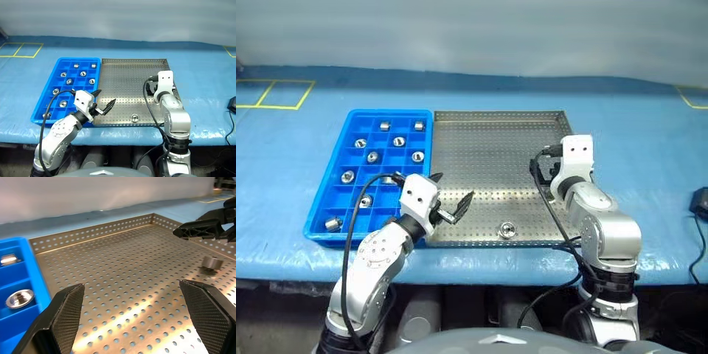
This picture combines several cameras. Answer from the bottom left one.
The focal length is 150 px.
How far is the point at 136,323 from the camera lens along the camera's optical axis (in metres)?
0.21

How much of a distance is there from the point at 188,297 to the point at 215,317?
1.02 inches

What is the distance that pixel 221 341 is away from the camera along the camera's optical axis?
0.212 feet

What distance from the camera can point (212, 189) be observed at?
109.9 cm

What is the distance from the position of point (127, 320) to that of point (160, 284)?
0.319ft

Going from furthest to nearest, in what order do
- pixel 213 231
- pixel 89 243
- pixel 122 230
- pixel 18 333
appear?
pixel 122 230 > pixel 89 243 > pixel 213 231 > pixel 18 333

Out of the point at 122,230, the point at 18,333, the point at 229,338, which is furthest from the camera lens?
the point at 122,230

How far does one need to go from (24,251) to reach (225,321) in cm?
29.8

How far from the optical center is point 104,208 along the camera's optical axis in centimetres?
70.2

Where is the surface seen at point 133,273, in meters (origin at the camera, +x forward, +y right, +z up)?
(0.297, 0.030, -0.013)

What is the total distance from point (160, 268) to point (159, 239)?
141 millimetres

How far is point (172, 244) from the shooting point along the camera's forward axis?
40.0 centimetres

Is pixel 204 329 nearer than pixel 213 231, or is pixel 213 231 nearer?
pixel 204 329

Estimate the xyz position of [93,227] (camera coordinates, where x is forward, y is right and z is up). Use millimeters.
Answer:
(417, -73, 113)

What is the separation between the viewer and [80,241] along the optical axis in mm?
404

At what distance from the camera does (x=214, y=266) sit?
300 millimetres

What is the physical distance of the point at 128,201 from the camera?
751 mm

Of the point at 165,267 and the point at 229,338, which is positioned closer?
the point at 229,338

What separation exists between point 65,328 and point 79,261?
272mm

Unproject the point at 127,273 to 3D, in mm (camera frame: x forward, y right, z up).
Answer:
(296, 18, -15)

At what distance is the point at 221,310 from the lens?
65 millimetres

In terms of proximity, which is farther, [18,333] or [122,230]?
[122,230]

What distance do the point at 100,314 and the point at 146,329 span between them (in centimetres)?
7.1
